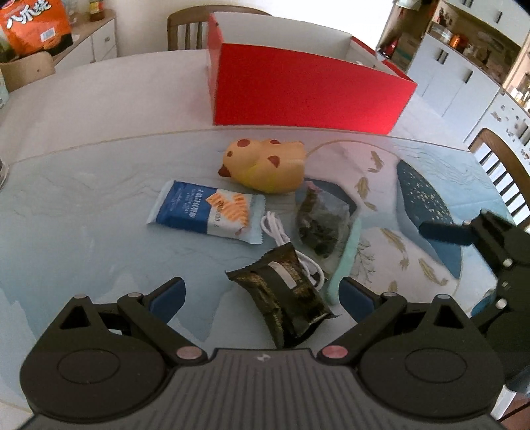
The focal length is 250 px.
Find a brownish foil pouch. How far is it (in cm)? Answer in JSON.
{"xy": [293, 309], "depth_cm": 15.2}
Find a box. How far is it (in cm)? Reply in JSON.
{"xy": [275, 70], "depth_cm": 23.0}
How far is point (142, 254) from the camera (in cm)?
18.2
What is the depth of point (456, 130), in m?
1.580
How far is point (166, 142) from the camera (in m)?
0.255
